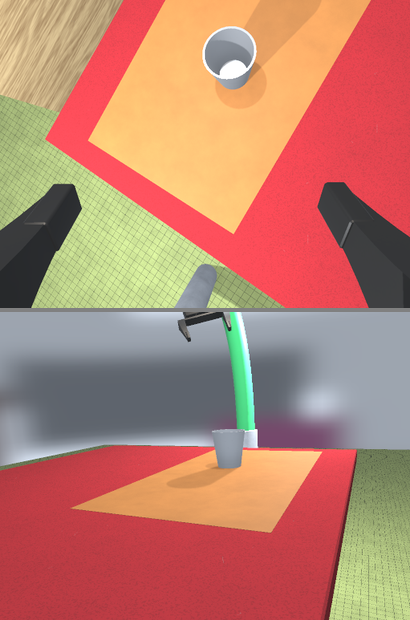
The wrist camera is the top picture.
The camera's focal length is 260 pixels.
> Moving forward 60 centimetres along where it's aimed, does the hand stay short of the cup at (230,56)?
no
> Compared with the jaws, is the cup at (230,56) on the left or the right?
right
